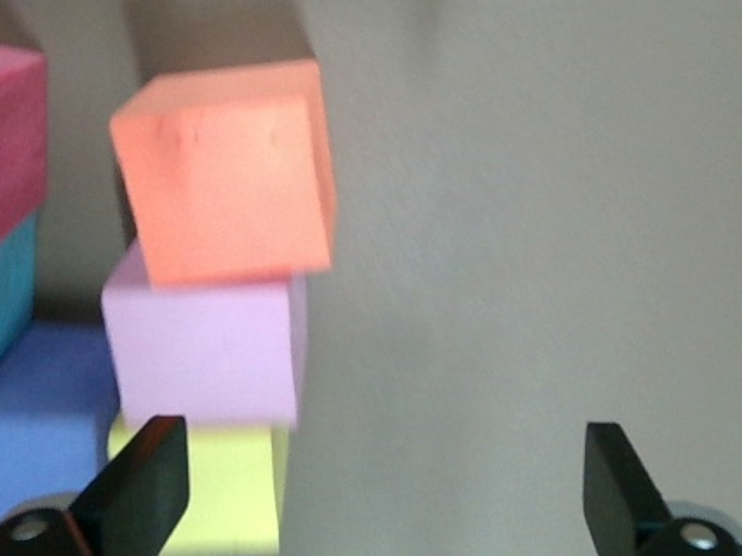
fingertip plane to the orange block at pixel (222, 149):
1.9 inches
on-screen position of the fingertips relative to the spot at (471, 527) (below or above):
above
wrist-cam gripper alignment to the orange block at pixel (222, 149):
2.1 inches to the left, 2.9 inches up
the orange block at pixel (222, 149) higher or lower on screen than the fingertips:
higher
